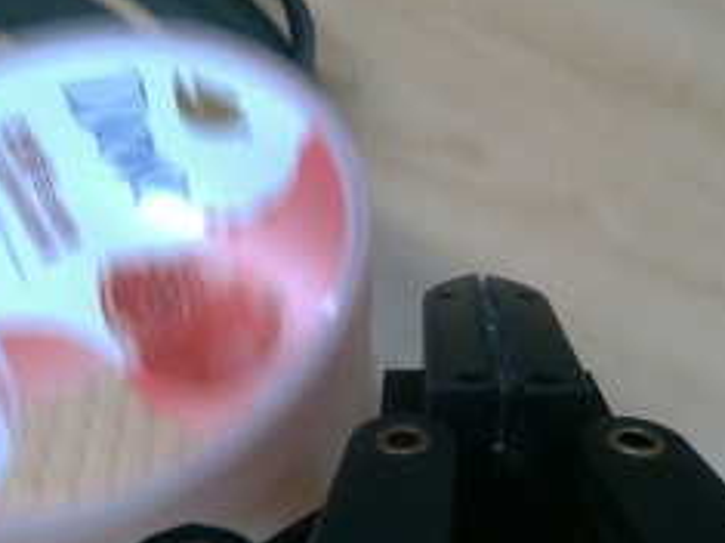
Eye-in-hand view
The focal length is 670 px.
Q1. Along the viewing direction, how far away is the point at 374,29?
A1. Approximately 244 millimetres.

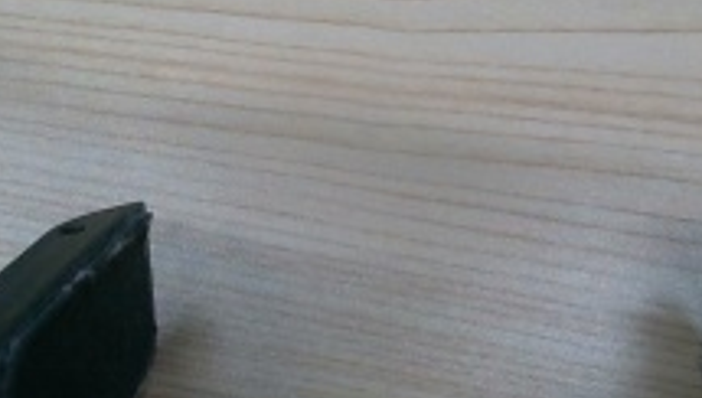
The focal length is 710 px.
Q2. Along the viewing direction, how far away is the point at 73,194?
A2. Approximately 115 millimetres.

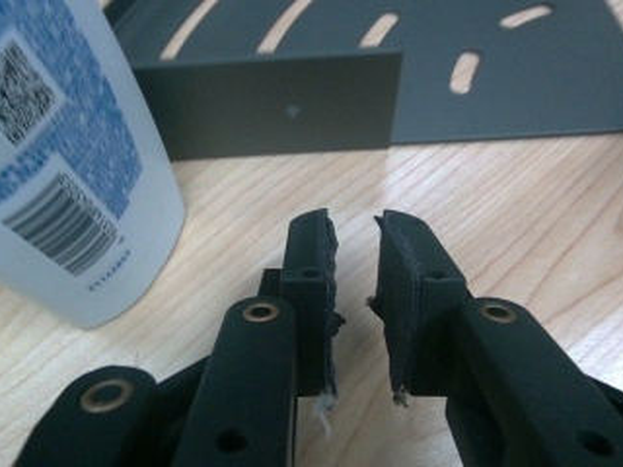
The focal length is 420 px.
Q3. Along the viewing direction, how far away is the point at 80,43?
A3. Approximately 85 millimetres.

